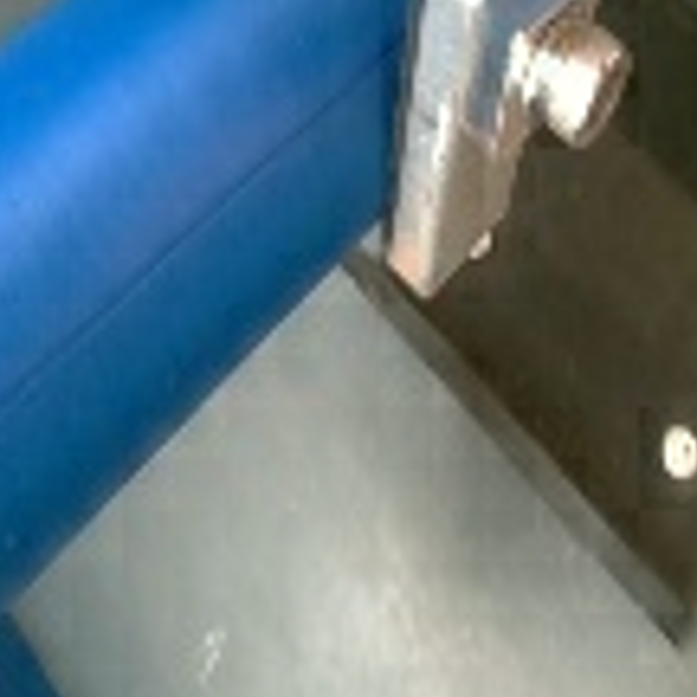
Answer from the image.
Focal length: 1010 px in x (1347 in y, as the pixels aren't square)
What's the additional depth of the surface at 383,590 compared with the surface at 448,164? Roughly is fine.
Around 0.19 m deeper.

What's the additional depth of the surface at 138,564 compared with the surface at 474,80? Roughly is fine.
Around 0.23 m deeper.

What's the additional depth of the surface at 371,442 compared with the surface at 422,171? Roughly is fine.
Around 0.20 m deeper.

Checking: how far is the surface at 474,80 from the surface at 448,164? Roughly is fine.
0.01 m

